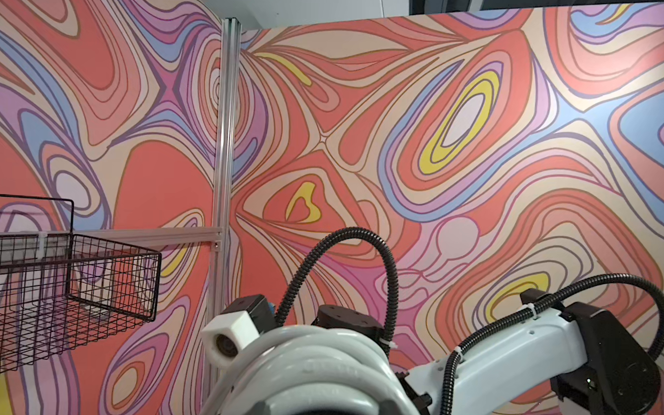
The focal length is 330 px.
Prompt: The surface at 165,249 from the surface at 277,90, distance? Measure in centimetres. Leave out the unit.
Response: 44.7

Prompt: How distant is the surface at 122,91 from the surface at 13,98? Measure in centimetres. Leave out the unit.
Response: 17.7

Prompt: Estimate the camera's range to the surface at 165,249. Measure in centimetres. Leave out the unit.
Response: 69.3

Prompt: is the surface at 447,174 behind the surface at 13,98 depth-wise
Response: yes

